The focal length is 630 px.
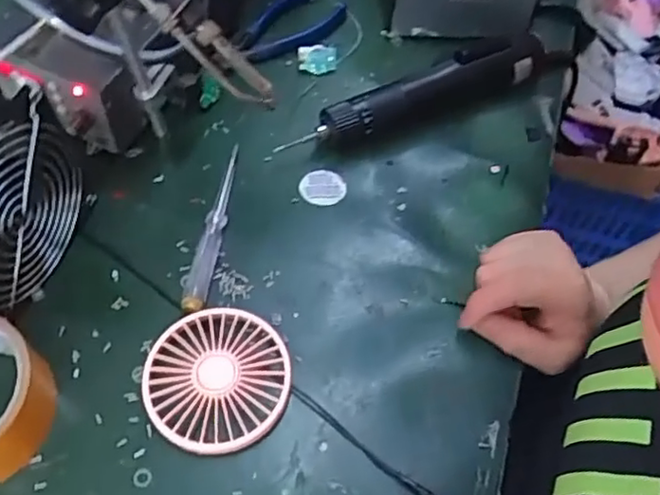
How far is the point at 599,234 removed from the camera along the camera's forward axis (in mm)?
1000

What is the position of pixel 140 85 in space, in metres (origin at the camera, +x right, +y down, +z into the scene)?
(-0.132, -0.113, 0.442)

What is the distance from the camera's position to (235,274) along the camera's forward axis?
1.422 feet

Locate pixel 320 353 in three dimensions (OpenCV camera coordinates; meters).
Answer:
(-0.006, 0.068, 0.405)

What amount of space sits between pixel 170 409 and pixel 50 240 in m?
0.14

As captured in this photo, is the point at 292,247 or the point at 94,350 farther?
the point at 292,247

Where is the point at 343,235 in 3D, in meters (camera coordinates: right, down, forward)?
(0.010, -0.008, 0.452)

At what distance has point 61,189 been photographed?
0.40 metres

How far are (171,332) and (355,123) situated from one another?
0.678ft

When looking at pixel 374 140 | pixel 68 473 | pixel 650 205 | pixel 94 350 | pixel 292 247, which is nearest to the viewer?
pixel 68 473

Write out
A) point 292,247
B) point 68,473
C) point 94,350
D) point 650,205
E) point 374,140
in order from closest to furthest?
point 68,473, point 94,350, point 292,247, point 374,140, point 650,205

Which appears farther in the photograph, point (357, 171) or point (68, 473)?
point (357, 171)

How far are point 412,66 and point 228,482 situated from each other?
0.37 metres

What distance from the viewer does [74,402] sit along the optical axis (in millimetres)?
381

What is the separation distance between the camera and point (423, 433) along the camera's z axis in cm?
38.1

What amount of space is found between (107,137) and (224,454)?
246 mm

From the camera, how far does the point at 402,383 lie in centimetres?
39.6

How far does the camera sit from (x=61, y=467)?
36.2 cm

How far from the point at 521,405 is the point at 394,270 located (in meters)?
0.12

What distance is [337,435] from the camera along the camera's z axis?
379 millimetres

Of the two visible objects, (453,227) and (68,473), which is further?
(453,227)

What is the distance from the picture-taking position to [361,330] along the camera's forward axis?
414 mm

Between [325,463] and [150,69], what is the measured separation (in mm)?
289
